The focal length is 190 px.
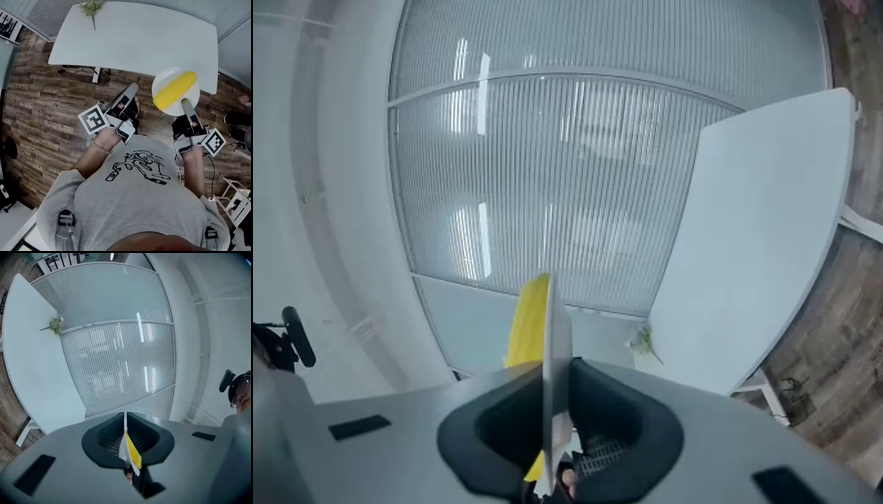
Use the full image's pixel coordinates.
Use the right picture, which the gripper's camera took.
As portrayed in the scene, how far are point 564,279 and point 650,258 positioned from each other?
16.92 inches

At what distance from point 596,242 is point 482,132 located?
71.6 centimetres

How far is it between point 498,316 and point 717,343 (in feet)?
3.704

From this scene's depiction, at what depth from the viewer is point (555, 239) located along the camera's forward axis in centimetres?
90.2

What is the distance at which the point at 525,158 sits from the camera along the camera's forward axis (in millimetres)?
782

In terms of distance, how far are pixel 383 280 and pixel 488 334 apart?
41.09 inches

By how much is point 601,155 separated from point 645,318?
32.22 inches

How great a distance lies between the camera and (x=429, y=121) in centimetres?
75.5

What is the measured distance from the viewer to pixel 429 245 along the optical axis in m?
1.041

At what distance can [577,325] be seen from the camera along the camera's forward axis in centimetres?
106.8

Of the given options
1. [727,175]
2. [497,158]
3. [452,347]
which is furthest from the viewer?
[452,347]

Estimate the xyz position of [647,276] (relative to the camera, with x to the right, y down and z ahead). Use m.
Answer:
(0.385, 0.115, 0.896)

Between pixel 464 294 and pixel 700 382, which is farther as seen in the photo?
pixel 464 294

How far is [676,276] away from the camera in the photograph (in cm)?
73.5

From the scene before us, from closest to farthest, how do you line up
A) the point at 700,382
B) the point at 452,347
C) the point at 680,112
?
1. the point at 700,382
2. the point at 680,112
3. the point at 452,347

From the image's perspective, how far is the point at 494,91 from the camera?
2.227 feet

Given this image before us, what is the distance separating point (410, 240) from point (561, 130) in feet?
3.681

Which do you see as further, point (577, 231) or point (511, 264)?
point (511, 264)

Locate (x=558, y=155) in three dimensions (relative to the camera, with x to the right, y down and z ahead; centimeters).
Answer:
(-4.0, -39.6, 75.8)

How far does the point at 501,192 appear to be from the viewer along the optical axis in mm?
855

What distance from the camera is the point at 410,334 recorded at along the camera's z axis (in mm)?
1475

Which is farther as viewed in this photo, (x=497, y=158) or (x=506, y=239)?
(x=506, y=239)

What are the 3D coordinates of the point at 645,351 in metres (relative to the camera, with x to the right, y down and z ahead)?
(0.375, 0.472, 0.833)
